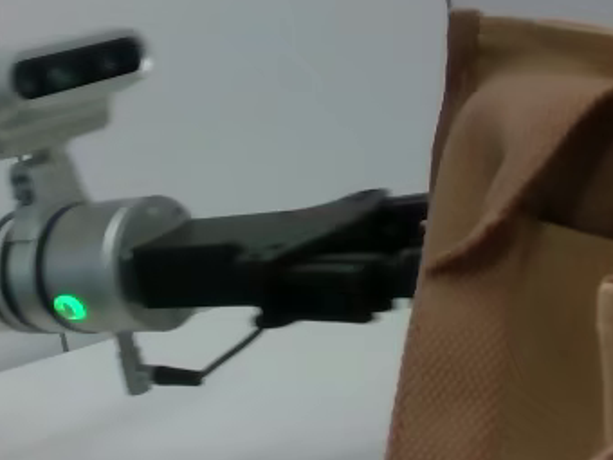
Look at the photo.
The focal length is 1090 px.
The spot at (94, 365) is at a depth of 82.4 cm.
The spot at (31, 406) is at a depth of 75.9 cm.
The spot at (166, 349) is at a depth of 81.7 cm.
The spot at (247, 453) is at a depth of 62.3 cm.
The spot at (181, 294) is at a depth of 47.0 cm.
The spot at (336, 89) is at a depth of 95.7 cm.
